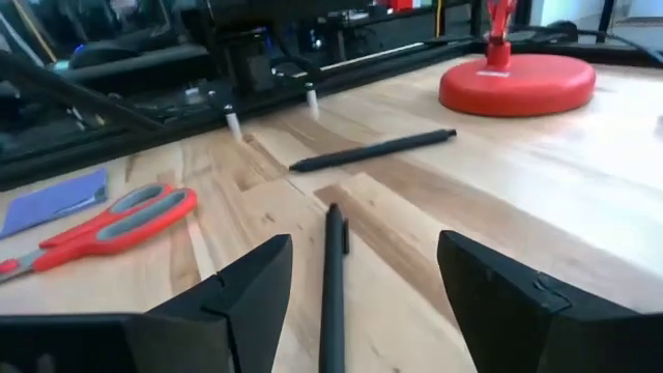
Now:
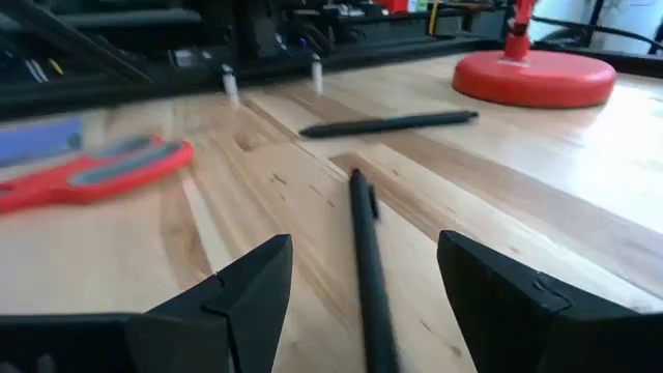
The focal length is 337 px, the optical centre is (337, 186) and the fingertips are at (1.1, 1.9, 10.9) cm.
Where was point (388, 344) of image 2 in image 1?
[338, 370]
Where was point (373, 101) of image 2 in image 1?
[363, 124]
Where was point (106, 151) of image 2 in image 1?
[125, 204]
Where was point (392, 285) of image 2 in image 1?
[352, 315]
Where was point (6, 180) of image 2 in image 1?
[48, 239]
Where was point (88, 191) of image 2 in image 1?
[111, 244]
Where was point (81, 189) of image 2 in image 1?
[105, 243]
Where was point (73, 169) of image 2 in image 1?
[98, 224]
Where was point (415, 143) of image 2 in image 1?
[394, 169]
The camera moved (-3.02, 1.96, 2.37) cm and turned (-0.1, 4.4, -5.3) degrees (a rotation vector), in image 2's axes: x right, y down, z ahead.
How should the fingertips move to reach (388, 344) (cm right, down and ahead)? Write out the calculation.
Match in image 1: (338, 370)
Lens distortion: small
Without the rotation = (338, 370) rotated by (0.1, -4.4, 5.3) degrees = (295, 368)
Parallax in x = 295 − 388 = -93 px
Pixels from centre = 295 − 337 = -42 px
Depth = (focal length × move right − pixels from centre × move ahead) / parallax = (337 × (-3.02) − (-42) × 2.37) / (-93) = (-1017.74 − (-99.54)) / (-93) = -918.2 / (-93) = 9.9 cm
Right of the camera = (x − centre x) × depth / focal length = (388 − 337) × 9.9 / 337 = 1.5 cm
Down from the camera = (y − centre y) × depth / focal length = (344 − 186) × 9.9 / 337 = 4.6 cm
Offset = (right, down, depth) − fingertips = (1.5, 4.6, 9.9) − (1.1, 1.9, 10.9) = (0.4, 2.7, -1.0) cm
Would the fingertips close on that exact spot? no
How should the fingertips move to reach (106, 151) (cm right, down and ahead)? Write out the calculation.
Match in image 1: (125, 204)
Lens distortion: small
Without the rotation = (125, 204) rotated by (0.1, -4.4, 5.3) degrees = (86, 182)
Parallax in y = 182 − 151 = 31 px
Pixels from centre = 182 − 186 = -4 px
Depth = (focal length × move down − pixels from centre × move ahead) / parallax = (337 × 1.96 − (-4) × 2.37) / 31 = (660.52 − (-9.48)) / 31 = 670 / 31 = 21.6 cm
Right of the camera ≈ -15.0 cm
Down from the camera ≈ -2.3 cm
Offset = (right, down, depth) − fingertips = (-15.0, -2.3, 21.6) − (1.1, 1.9, 10.9) = (-16.1, -4.2, 10.7) cm
Would the fingertips close on that exact spot? no
